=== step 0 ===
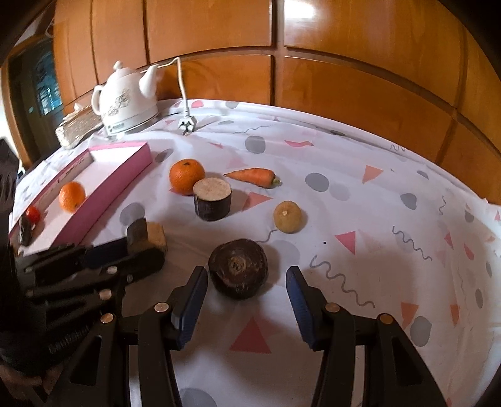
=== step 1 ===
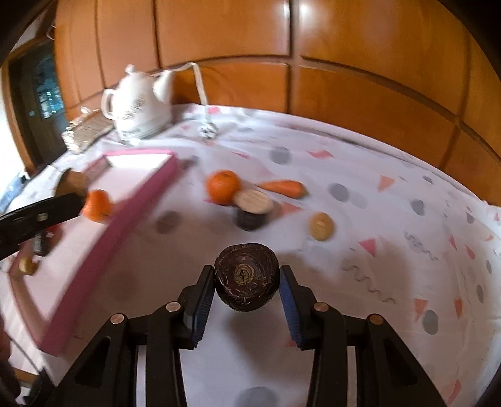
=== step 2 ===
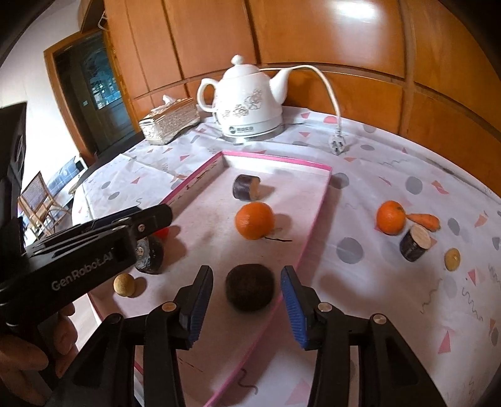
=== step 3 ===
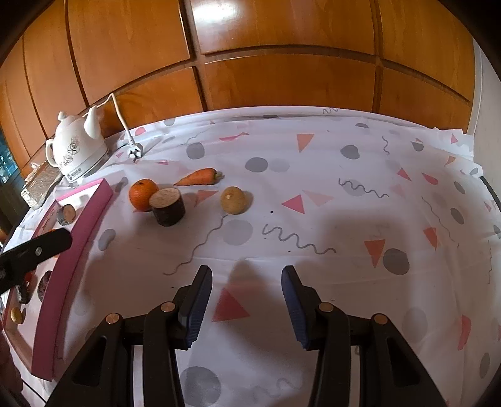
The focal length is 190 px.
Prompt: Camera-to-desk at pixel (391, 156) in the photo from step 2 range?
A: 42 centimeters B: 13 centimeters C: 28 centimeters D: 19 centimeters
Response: C

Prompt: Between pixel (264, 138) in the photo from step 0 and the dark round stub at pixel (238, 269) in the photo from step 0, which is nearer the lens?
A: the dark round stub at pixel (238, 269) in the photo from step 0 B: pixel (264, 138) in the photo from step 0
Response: A

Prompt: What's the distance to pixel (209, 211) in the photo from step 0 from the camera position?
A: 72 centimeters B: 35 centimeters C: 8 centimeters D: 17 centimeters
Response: D

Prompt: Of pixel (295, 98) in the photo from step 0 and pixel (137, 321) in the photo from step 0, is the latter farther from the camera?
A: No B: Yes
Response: A

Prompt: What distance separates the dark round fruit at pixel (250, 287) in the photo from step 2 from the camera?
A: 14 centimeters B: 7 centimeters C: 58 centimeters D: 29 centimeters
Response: A

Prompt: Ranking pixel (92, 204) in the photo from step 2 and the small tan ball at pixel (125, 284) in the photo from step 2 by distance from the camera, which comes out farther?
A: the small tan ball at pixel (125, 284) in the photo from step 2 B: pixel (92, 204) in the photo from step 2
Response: B

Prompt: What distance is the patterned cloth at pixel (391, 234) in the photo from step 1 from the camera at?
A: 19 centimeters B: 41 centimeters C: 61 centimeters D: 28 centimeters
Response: A

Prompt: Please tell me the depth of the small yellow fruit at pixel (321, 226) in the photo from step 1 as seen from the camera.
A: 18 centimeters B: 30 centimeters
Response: A

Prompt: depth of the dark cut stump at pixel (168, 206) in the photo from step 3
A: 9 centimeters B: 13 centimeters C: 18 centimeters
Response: C

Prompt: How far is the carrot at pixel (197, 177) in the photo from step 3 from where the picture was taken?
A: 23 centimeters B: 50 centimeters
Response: A

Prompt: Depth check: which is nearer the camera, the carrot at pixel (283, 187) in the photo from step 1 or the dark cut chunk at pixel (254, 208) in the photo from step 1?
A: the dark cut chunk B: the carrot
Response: A

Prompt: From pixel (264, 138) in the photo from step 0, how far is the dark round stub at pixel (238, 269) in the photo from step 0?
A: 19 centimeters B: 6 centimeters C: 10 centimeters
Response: A

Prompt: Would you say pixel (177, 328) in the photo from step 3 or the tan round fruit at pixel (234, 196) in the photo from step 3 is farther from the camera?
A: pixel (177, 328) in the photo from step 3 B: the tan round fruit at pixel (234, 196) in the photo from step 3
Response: B

